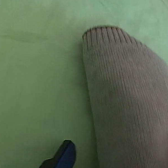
Quick check: how far is pixel (60, 25) from the beige knit sweater at (131, 91)?
A) 6.8 inches
B) 3.8 inches
C) 2.1 inches
Answer: B
Is pixel (60, 25) less than 11 inches away from where the picture was taken?
A) Yes
B) No
Answer: A
From the camera, how far is the beige knit sweater at (131, 91)?
A) 4.6 inches
B) 9.6 inches
C) 19.9 inches
Answer: A
Say the depth of pixel (7, 1).
A) 5.9 inches
B) 12.3 inches
Answer: A
